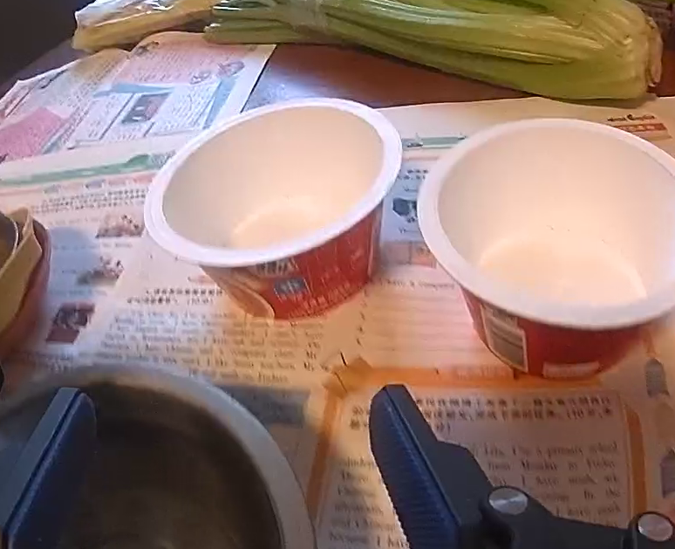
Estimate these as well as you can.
[request] For this photo, is the spot at (321, 422) or the spot at (275, 329) closer to the camera?
[reply] The spot at (321, 422).
[request] For this photo, is the spot at (180, 492) or the spot at (73, 351) closer to the camera?
[reply] The spot at (180, 492).
[request] For this photo, is the spot at (427, 4) or the spot at (153, 428) closer to the camera?
[reply] The spot at (153, 428).
[request] what is distance of the spot at (204, 99) to the camera
[reply] Roughly 39.3 cm.
[request] Measure how far the spot at (427, 4) and the spot at (180, 492) are from each other.
[reply] Roughly 32.6 cm.
[request] For the log: distance between the spot at (153, 428) and the spot at (204, 99)?
[reply] Roughly 30.0 cm.
[request] Measure how far the spot at (321, 422) and the spot at (73, 351) are from each other.
[reply] Roughly 13.0 cm.
